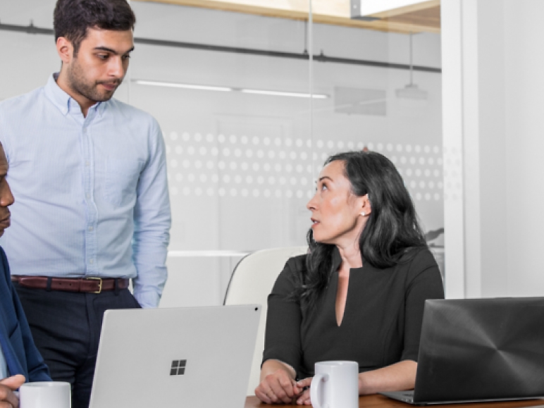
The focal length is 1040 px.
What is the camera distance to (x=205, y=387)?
172 centimetres

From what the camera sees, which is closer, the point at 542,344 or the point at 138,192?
the point at 542,344

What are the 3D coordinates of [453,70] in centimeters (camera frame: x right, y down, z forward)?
(104, -77, 612)

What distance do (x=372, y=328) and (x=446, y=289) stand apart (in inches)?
148

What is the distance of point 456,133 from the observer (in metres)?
6.13

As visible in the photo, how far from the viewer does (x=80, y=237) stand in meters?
2.85

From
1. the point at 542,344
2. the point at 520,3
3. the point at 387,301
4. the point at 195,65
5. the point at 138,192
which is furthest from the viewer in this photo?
the point at 520,3

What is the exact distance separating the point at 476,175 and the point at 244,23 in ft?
5.66

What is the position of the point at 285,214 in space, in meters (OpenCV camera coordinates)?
(0.07, 0.05, 5.42)

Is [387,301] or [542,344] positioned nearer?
[542,344]

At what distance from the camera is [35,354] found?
213 centimetres

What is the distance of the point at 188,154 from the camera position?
16.7 feet

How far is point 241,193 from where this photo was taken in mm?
5258

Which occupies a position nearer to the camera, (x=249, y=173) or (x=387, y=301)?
(x=387, y=301)

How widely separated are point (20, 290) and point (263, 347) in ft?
2.21

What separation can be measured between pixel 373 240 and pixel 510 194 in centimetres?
381

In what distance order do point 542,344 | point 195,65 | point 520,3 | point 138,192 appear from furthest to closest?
point 520,3, point 195,65, point 138,192, point 542,344

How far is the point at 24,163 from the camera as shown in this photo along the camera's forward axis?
113 inches

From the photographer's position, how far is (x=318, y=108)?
5.57 meters

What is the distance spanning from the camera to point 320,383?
1.87 metres

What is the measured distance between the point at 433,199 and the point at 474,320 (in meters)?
4.22

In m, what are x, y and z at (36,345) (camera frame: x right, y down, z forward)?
(-0.62, 0.38, 2.70)

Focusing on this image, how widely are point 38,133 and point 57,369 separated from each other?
2.19 ft
